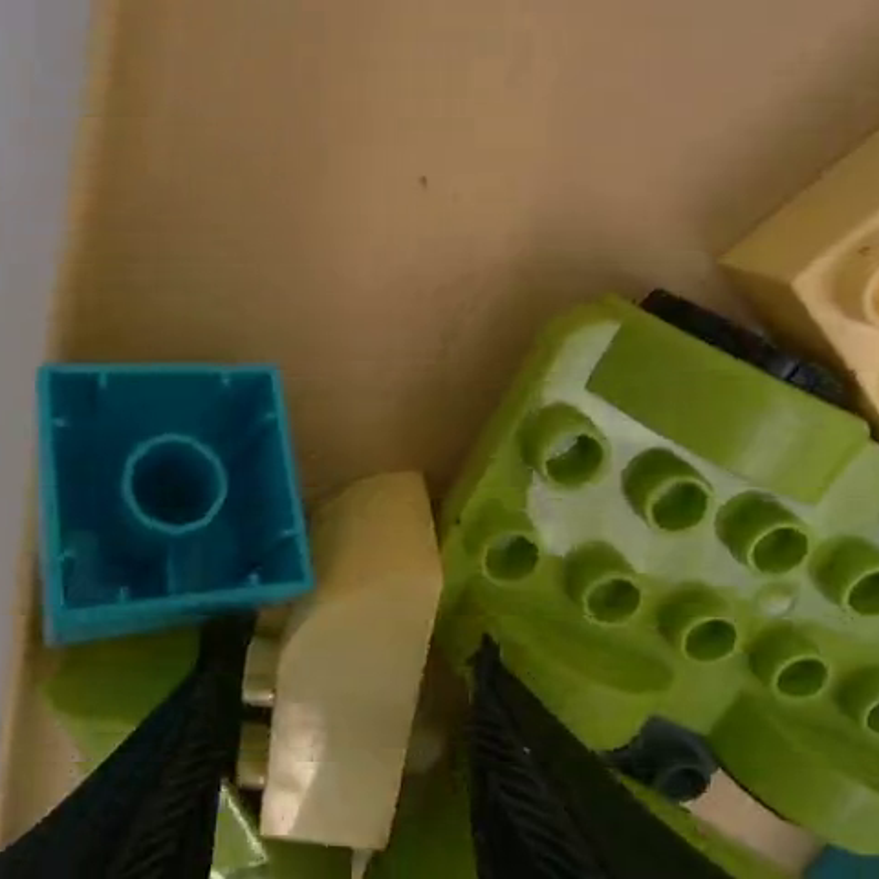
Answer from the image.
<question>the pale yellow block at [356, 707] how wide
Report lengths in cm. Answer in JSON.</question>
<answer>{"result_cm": 1.9}</answer>
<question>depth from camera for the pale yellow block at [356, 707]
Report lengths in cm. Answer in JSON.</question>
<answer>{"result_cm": 9.8}</answer>
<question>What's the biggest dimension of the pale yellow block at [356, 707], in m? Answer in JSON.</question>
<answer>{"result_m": 0.056}</answer>
